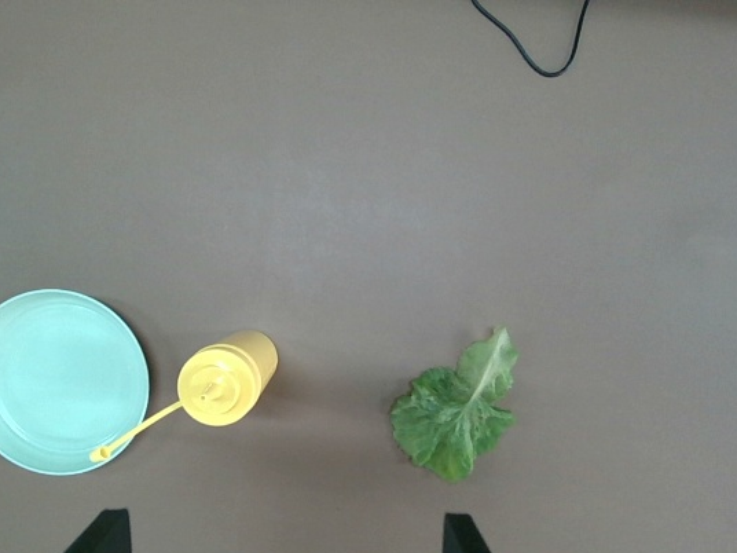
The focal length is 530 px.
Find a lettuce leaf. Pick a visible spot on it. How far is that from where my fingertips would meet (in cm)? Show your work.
Where the fingertips would meet: at (292, 526), depth ≈ 16.4 cm
Lettuce leaf: at (455, 407), depth ≈ 56.3 cm
Forward = object depth − fingertip depth = 56.3 − 16.4 = 39.9 cm
Right of the fingertips ≈ 14.6 cm
Down from the fingertips ≈ 2.0 cm
Straight-line distance = √(forward² + right² + down²) = √(39.9² + 14.6² + 2.0²) = 42.5 cm
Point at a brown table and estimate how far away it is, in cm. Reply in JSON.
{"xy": [325, 180], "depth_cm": 56.1}
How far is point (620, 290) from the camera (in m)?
0.57
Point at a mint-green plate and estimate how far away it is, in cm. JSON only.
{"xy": [57, 381], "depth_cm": 57.6}
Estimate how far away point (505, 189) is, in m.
0.56
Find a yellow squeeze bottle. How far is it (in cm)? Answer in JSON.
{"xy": [230, 384], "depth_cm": 40.5}
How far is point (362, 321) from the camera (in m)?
0.57
